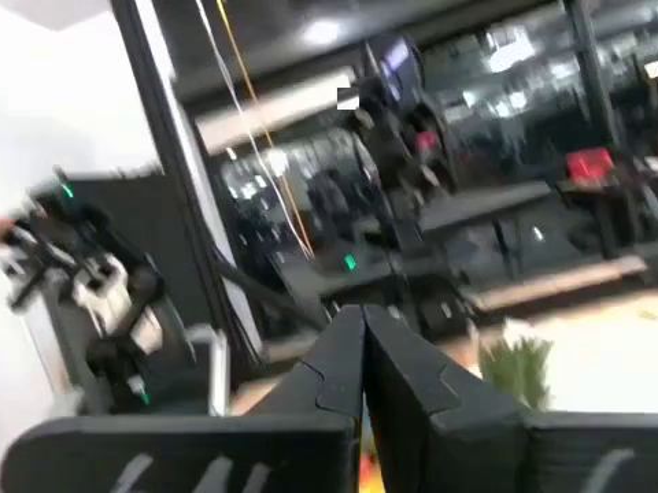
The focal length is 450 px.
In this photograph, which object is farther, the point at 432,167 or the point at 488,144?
the point at 488,144

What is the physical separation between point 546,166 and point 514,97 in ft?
2.074

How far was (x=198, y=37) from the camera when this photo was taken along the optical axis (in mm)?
3760

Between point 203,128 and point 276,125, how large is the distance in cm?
65.0

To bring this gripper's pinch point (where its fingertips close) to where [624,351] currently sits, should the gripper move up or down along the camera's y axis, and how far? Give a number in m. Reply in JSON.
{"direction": "down", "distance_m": 0.106}

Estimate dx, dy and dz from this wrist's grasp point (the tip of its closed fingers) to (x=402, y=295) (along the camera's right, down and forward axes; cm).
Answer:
(11.7, 6.5, 66.0)

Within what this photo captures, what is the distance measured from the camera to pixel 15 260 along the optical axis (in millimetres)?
749

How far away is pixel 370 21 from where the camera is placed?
355.1 centimetres

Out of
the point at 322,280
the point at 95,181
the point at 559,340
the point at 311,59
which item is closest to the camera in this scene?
the point at 559,340

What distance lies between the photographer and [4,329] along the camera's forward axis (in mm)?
2799

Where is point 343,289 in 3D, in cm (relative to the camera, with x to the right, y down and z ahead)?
(3.9, 11.6, 119.9)

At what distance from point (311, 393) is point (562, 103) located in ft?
13.955

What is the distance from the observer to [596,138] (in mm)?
3642

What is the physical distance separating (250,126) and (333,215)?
1053 mm

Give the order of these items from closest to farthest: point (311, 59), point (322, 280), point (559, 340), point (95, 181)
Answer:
point (559, 340) → point (322, 280) → point (95, 181) → point (311, 59)

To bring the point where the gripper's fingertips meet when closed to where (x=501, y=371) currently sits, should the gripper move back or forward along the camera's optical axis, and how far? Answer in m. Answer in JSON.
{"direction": "forward", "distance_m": 0.288}

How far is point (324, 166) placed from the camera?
3.808 meters

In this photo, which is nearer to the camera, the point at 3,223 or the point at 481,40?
the point at 3,223

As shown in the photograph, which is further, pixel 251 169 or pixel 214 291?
pixel 251 169

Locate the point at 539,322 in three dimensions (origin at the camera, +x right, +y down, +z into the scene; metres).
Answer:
(0.339, 0.123, 0.716)

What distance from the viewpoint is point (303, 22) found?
11.844ft

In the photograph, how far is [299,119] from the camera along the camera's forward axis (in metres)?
3.775

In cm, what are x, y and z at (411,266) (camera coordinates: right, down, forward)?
(13.9, 3.3, 74.9)

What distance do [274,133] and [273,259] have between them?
1097 mm

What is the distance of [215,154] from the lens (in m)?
3.887

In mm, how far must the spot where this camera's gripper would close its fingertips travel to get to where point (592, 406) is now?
392

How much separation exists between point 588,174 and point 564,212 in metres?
1.155
